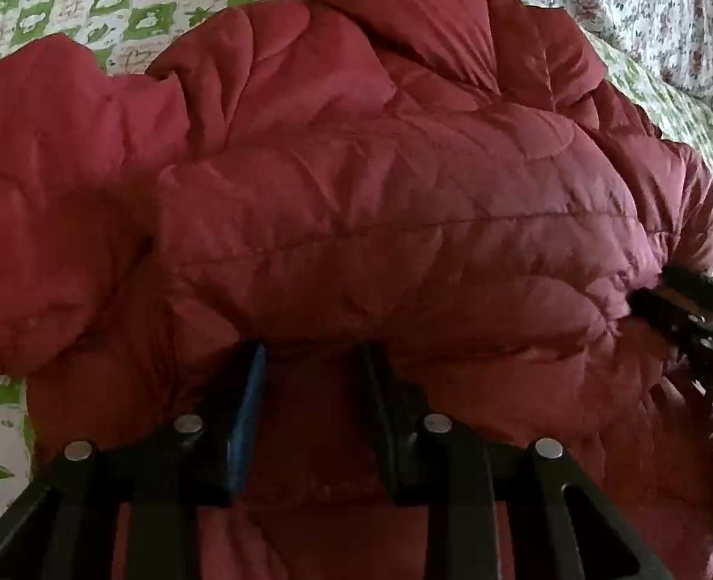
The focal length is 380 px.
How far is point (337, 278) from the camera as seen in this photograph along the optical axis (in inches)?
4.29

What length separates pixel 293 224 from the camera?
10.4 centimetres

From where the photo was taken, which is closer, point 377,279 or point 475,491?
point 475,491

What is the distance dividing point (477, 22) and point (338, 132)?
6.95 inches

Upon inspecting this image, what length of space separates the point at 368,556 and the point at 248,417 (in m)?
0.059

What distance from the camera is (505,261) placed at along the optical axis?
0.396ft

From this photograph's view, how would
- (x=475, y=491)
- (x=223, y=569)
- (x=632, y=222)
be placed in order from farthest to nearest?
(x=632, y=222) → (x=223, y=569) → (x=475, y=491)

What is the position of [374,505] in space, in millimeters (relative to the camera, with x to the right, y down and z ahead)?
(7, 65, 100)

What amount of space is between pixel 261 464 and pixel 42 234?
108mm

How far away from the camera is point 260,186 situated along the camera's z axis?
0.104 metres

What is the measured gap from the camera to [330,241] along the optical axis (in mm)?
107

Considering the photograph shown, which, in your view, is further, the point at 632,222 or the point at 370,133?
the point at 632,222

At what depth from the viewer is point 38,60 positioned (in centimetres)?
10.4

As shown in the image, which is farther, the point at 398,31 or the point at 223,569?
the point at 398,31

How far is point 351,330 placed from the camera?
0.379 ft

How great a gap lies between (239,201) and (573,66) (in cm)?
27.3

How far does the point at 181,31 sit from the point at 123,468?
0.273 metres

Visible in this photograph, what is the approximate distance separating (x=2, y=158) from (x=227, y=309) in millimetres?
120

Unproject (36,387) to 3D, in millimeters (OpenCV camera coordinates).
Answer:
(-116, 40, 98)

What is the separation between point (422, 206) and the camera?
11.3 centimetres

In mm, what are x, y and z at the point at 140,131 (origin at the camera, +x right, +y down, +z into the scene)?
(-81, -59, 116)

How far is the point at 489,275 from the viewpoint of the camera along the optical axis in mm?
120

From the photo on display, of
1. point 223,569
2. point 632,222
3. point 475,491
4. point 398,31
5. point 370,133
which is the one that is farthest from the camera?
point 398,31
